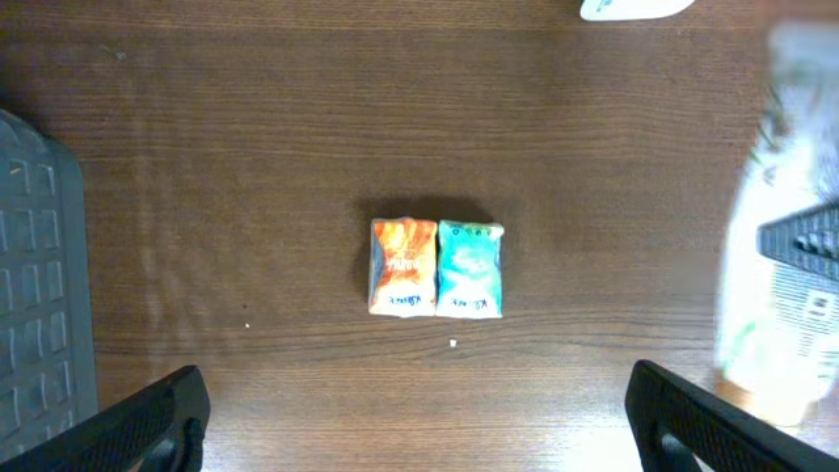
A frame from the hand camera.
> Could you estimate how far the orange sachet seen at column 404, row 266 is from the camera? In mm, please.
328
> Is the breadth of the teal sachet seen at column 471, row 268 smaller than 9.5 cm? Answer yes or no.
yes
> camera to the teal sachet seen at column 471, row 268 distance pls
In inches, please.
13
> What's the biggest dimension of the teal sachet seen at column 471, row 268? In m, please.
0.07
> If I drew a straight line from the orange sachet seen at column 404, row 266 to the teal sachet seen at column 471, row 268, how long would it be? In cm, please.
5
